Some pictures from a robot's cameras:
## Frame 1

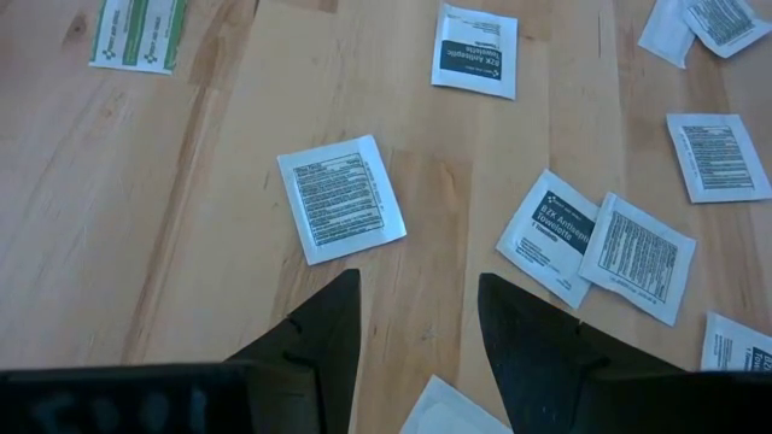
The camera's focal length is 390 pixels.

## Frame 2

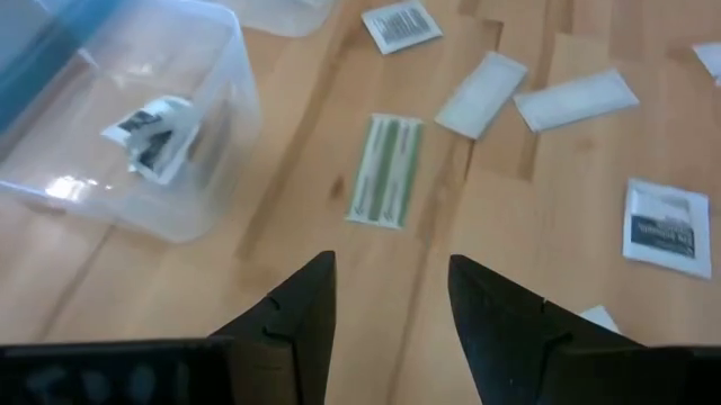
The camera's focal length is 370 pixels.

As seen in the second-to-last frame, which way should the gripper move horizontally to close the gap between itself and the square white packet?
right

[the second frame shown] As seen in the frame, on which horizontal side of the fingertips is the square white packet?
right

